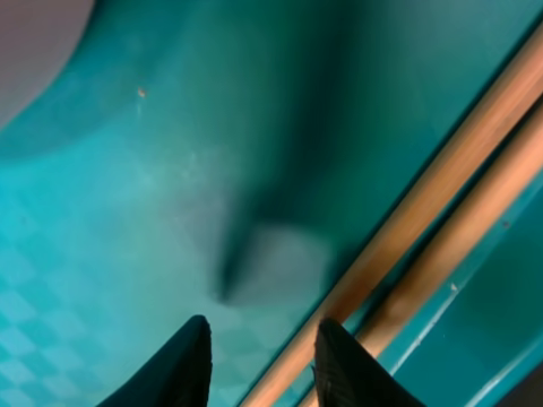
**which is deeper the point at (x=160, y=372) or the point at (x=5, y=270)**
the point at (x=5, y=270)

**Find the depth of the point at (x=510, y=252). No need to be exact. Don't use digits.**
eight centimetres

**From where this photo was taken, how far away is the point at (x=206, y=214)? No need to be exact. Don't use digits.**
nine centimetres

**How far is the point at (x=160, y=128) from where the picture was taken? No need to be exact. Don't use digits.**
eight centimetres

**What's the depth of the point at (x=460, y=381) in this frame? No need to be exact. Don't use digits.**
nine centimetres

